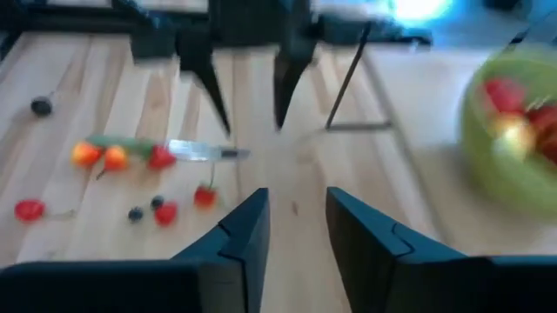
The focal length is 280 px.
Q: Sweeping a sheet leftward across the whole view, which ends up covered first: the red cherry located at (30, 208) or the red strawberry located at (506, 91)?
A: the red strawberry
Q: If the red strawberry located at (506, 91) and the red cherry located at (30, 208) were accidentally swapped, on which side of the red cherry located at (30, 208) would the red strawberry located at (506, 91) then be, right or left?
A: left
